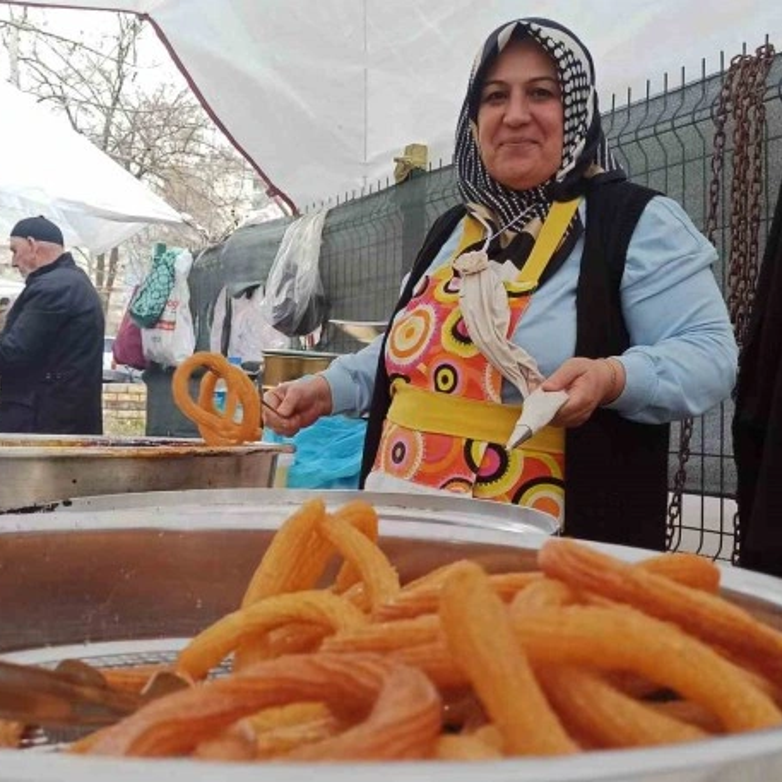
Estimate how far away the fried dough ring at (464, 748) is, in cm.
40.8
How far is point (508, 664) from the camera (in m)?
0.433
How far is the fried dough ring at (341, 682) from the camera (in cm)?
41.8
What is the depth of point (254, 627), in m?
0.617
